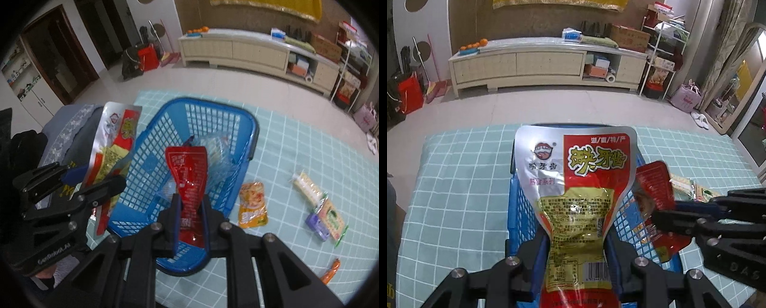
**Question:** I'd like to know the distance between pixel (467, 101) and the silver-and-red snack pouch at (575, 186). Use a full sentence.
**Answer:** The Euclidean distance from pixel (467, 101) to the silver-and-red snack pouch at (575, 186) measures 61.7 in.

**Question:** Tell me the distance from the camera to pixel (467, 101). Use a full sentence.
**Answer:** From where the picture was taken, pixel (467, 101) is about 51.5 in away.

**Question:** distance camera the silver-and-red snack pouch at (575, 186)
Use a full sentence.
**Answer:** The distance from the camera to the silver-and-red snack pouch at (575, 186) is 4.6 in.

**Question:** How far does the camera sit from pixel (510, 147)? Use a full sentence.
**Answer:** By my estimate, pixel (510, 147) is 16.1 in from the camera.

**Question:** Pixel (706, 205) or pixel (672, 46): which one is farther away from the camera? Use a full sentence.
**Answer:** Checking pixel (706, 205) against pixel (672, 46), the farther from the camera turns out to be pixel (672, 46).

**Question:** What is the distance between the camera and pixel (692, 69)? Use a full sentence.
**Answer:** The camera sees pixel (692, 69) at a depth of 59.3 in.

